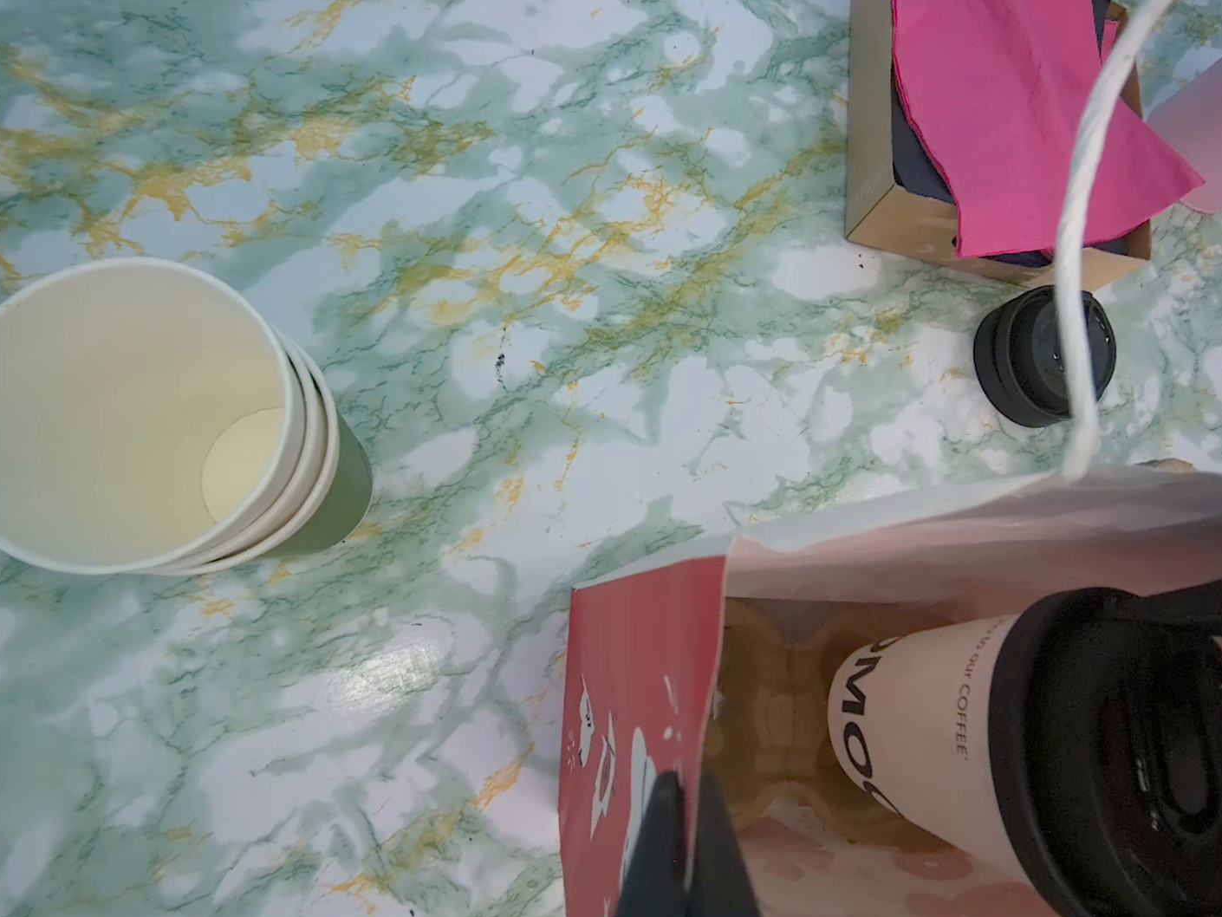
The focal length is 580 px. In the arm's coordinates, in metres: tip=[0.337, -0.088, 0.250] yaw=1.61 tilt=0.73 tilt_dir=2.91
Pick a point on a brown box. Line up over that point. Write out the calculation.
Brown box: at (897, 221)
Where the gripper would land: (633, 750)
Offset right in the image ≈ 0.198 m
Offset up in the image ≈ 0.265 m
Image right, in the arm's axes = (cos(yaw), sin(yaw)) = (cos(1.61), sin(1.61)) = (-0.039, 0.999)
Image up, in the arm's axes = (-sin(yaw), cos(yaw)) = (-0.999, -0.039)
Move = offset right · image right + offset up · image up = 0.198 · (-0.039, 0.999) + 0.265 · (-0.999, -0.039) = (-0.272, 0.187) m
Target = tip + move = (0.337, -0.088) + (-0.272, 0.187) = (0.065, 0.099) m
Length of the move = √((-0.272)² + 0.187²) = 0.330 m
Already lined up (within 0.02 m)? 0.330 ≥ 0.02, so no
